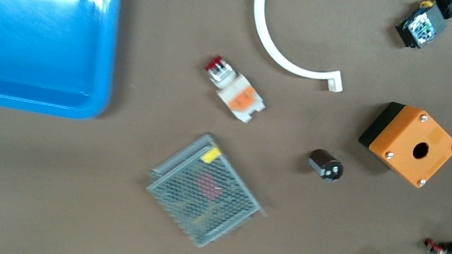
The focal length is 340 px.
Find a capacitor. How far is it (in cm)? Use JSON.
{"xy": [325, 165], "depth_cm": 41.9}
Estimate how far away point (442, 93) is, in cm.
45.4
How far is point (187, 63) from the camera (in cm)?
40.4
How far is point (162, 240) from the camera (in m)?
0.48
